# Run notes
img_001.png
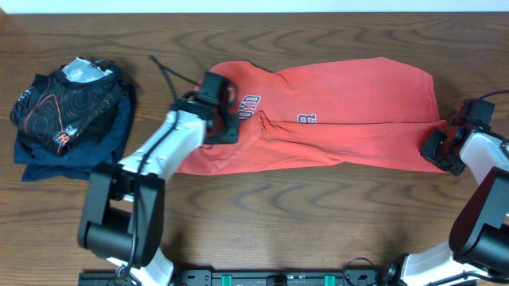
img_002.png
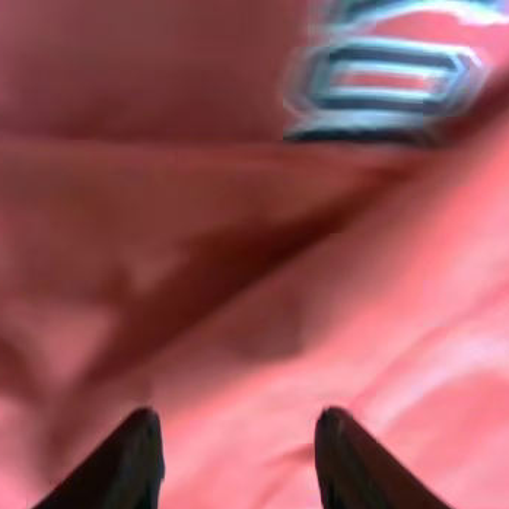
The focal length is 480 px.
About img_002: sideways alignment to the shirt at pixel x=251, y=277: 0.4 centimeters to the right
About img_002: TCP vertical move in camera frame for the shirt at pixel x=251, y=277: up
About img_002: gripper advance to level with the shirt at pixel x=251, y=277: 4.4 centimeters
